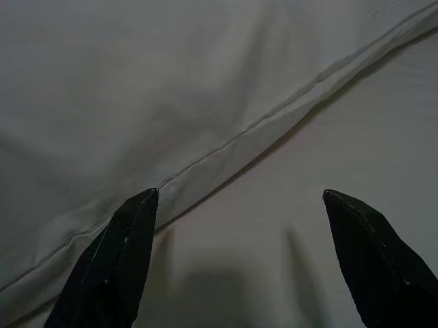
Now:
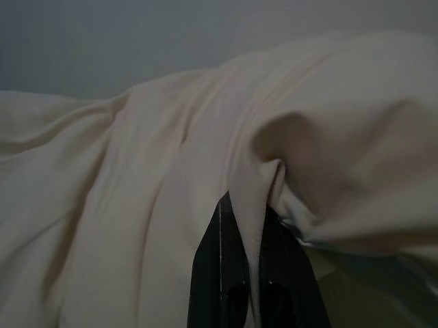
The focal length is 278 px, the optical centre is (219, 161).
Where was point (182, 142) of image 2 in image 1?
out of view
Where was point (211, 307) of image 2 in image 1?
on the gripper
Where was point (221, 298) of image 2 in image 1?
on the gripper
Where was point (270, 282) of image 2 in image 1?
on the gripper
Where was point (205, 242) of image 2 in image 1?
on the gripper
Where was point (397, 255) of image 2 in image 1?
on the gripper
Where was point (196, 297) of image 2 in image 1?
on the gripper
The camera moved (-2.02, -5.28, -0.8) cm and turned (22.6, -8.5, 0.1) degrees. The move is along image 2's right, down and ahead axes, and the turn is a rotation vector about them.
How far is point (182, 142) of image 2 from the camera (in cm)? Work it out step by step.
Match in image 1: out of view, so can't triangulate
Depth ≈ 17.9 cm
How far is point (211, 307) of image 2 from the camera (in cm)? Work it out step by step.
Match in image 1: it moves with the camera, so can't triangulate
Depth ≈ 6.2 cm
